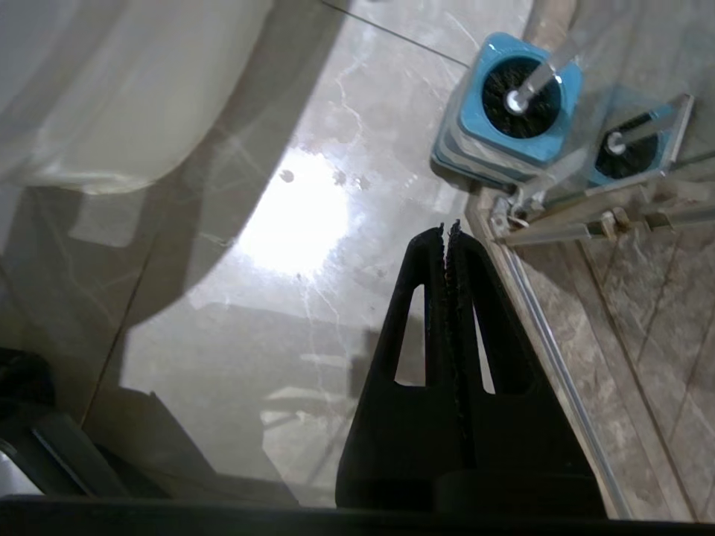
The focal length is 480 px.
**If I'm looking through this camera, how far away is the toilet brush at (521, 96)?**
42.6 centimetres

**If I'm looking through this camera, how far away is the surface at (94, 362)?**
58.8 centimetres

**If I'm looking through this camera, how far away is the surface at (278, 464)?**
59.1 centimetres

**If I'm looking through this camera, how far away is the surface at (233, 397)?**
59.3 centimetres

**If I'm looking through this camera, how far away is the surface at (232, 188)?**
59.1 centimetres

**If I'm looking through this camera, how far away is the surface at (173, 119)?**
54.3 centimetres

